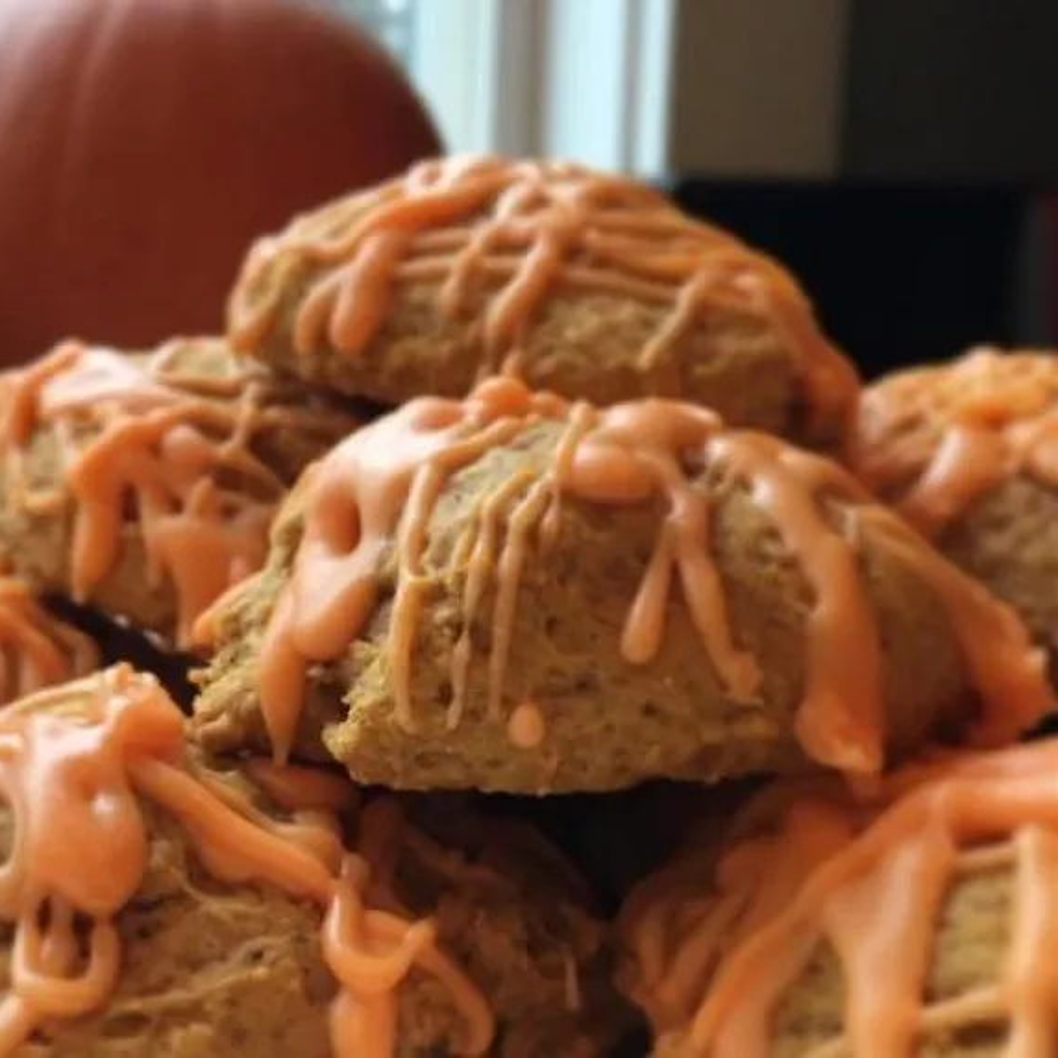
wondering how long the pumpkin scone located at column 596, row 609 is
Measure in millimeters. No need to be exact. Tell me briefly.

I'd say 78 millimeters.

